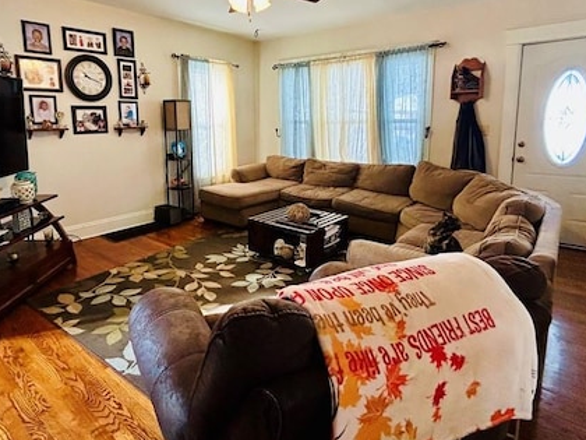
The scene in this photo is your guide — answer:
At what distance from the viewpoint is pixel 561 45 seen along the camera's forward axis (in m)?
3.48

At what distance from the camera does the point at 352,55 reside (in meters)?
4.56

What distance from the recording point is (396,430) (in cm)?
102

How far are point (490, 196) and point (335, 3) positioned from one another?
2.43 meters

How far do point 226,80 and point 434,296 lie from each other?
4.73 meters

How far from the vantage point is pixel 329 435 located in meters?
0.92

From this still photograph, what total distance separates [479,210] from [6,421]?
3.13 meters

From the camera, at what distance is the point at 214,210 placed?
4329 millimetres

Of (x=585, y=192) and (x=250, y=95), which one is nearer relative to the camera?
(x=585, y=192)

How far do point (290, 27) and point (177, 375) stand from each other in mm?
4667

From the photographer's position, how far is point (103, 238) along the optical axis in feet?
12.7

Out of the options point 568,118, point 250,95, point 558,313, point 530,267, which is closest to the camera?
point 530,267

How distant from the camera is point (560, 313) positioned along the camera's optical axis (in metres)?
2.68

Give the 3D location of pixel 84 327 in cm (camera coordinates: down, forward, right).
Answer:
(66, 229, -132)

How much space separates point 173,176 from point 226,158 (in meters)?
0.87

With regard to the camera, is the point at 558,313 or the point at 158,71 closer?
the point at 558,313

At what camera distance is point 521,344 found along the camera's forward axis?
1.23 metres

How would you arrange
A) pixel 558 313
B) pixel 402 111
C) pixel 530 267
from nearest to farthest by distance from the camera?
pixel 530 267
pixel 558 313
pixel 402 111

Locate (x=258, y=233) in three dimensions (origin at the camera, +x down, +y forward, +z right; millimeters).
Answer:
(102, 3322, -326)

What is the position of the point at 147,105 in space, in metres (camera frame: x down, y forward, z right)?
(-1.42, 4.20, -1.80)

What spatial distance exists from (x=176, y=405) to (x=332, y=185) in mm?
3804

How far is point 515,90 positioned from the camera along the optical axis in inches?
147

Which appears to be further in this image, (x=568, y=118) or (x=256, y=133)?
(x=256, y=133)
